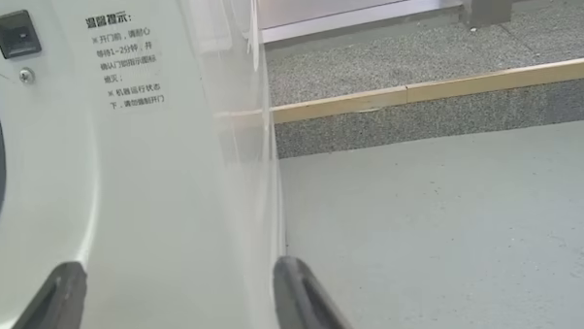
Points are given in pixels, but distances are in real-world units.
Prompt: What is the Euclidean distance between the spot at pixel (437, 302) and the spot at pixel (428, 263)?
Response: ~8 centimeters

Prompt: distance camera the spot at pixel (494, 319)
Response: ~65 centimeters

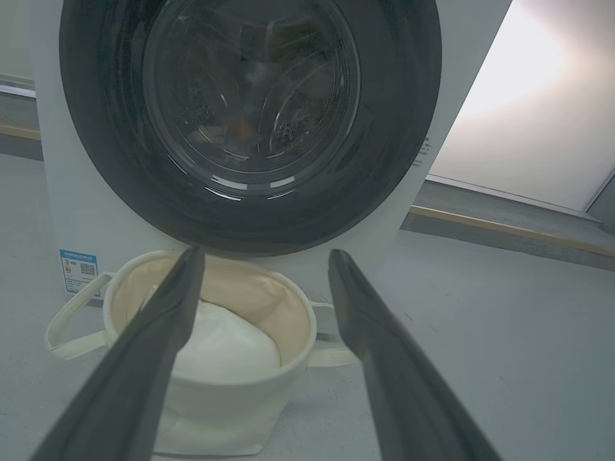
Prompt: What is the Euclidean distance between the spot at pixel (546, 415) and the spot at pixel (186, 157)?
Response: ~93 centimeters

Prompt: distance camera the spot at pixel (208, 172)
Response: ~50 centimeters

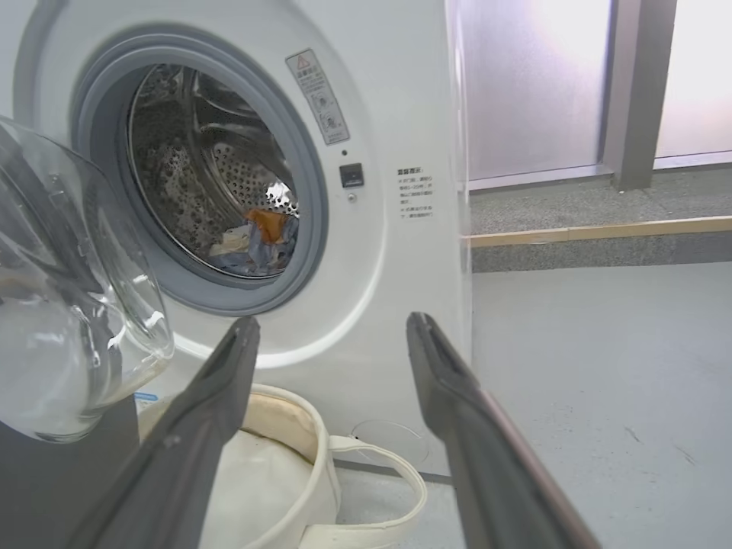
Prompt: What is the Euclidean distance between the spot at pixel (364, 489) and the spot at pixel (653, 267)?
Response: ~90 centimeters

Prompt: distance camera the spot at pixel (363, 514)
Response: ~55 centimeters

